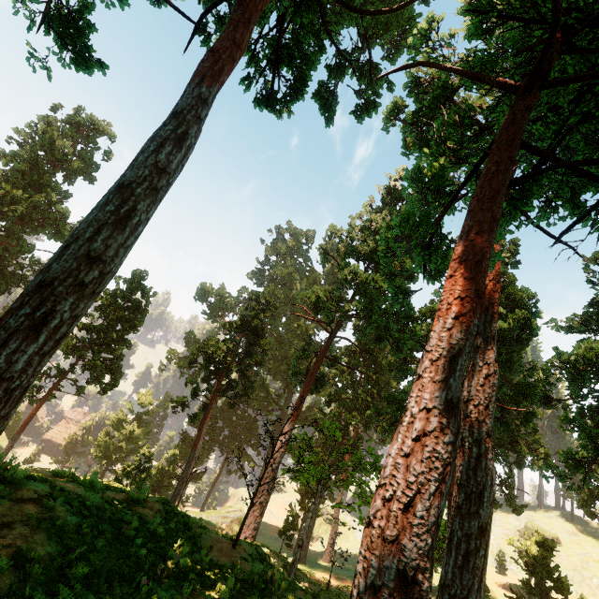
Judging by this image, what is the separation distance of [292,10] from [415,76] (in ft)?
41.3

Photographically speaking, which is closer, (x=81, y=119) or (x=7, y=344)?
(x=7, y=344)

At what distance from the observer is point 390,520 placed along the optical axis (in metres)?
2.45

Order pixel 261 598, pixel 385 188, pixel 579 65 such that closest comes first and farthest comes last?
pixel 579 65 < pixel 261 598 < pixel 385 188

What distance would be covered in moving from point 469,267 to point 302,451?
86.1 feet

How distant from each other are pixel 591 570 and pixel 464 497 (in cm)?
7480

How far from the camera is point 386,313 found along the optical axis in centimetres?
2577

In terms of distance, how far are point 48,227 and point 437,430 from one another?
5138 cm

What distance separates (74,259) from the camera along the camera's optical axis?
5746mm

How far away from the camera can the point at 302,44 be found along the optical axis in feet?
65.2

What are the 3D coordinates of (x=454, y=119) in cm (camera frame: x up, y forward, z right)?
(474, 789, 408)

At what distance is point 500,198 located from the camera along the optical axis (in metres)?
4.50

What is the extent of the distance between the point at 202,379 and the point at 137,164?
3128 centimetres

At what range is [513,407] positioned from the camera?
2405 cm

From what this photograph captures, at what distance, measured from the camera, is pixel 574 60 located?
653 centimetres

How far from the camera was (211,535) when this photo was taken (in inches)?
473

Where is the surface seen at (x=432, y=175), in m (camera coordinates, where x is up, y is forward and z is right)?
(2.59, 6.25, 2.78)

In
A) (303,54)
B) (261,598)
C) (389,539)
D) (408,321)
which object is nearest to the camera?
(389,539)

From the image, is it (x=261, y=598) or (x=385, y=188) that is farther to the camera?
(x=385, y=188)

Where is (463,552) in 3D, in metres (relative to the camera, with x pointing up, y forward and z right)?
(-6.90, 8.16, 4.48)

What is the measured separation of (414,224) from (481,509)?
8303mm

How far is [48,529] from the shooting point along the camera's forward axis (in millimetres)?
5848

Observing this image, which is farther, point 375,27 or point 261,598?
point 375,27
